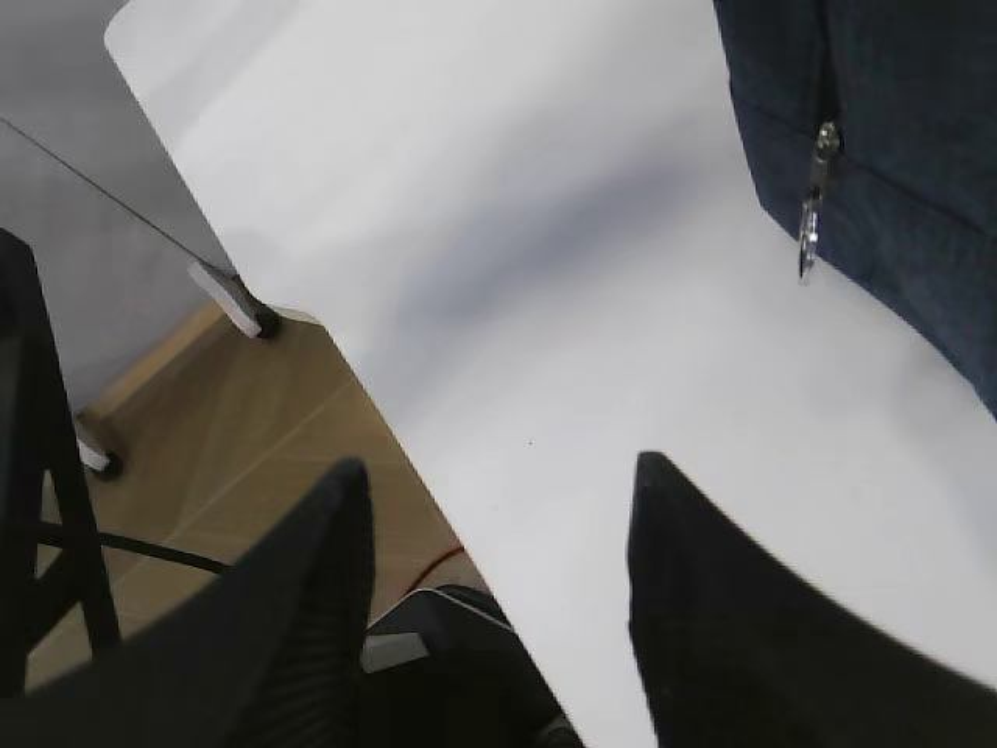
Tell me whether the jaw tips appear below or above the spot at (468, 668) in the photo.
Above.
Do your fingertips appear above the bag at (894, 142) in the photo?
No.
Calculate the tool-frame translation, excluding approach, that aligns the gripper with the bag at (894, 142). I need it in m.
Right: 0.101m; up: 0.040m.
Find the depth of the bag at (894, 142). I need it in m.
0.191m.
